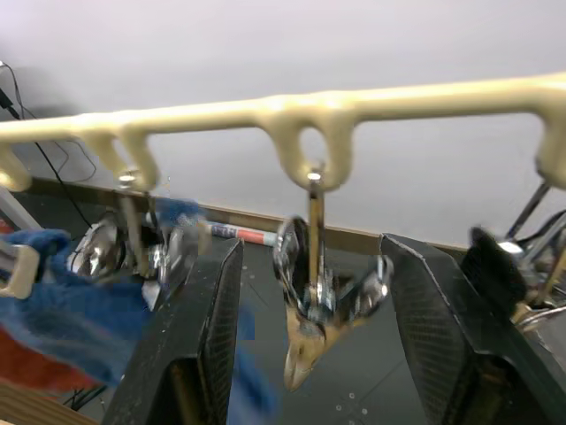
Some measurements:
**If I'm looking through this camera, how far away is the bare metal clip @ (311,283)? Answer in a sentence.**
From the viewpoint of this photo, the bare metal clip @ (311,283) is 11 centimeters away.

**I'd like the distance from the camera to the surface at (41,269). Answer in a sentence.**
The camera's distance to the surface at (41,269) comes out to 17 centimeters.

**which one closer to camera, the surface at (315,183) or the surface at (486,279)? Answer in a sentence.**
Comparing the surface at (315,183) with the surface at (486,279), the nearer to the camera is the surface at (486,279).

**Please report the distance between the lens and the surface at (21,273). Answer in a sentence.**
The surface at (21,273) lies at roughly 16 centimeters from the camera.

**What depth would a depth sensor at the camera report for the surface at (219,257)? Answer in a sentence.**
Along the camera's viewing axis, the surface at (219,257) is 8 centimeters out.

